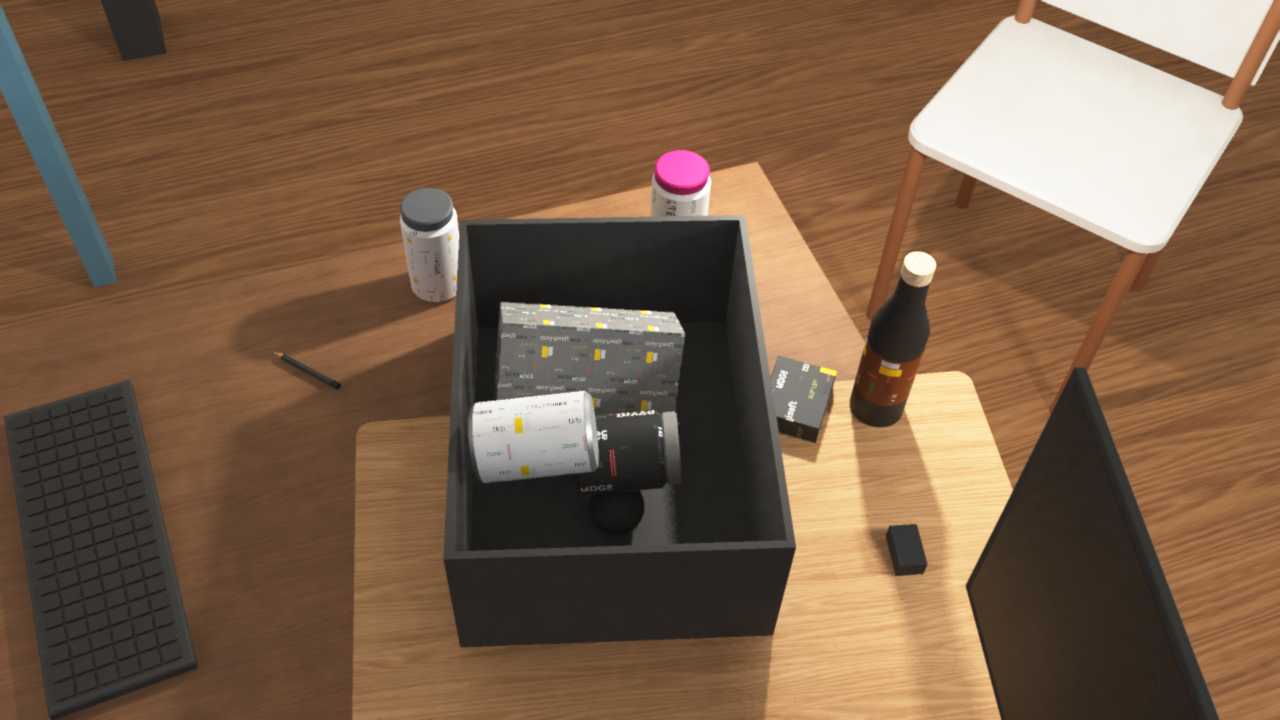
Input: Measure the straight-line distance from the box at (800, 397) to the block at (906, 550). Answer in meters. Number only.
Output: 0.20
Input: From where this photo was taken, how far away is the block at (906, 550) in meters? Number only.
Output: 1.23
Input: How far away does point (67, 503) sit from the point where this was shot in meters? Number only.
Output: 1.24
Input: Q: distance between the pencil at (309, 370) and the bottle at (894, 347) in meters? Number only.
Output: 0.63
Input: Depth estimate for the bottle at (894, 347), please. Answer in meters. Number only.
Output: 1.24
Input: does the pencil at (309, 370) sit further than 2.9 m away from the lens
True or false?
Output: false
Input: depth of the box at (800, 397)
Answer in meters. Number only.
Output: 1.33
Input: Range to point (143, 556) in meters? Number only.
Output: 1.20
